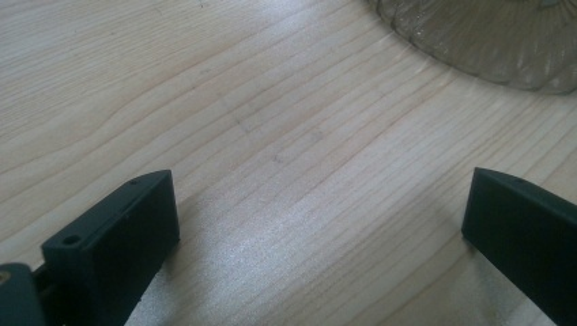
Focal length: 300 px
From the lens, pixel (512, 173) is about 10.7 centimetres away.
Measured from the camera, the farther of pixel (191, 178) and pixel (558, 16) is pixel (558, 16).
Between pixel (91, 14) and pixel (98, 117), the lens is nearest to pixel (98, 117).
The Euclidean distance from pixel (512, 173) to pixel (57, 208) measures 16.2 centimetres.
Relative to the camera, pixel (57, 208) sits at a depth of 10.1 centimetres.
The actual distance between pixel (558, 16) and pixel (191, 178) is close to 17.2 centimetres.
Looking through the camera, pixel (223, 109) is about 11.9 centimetres away.
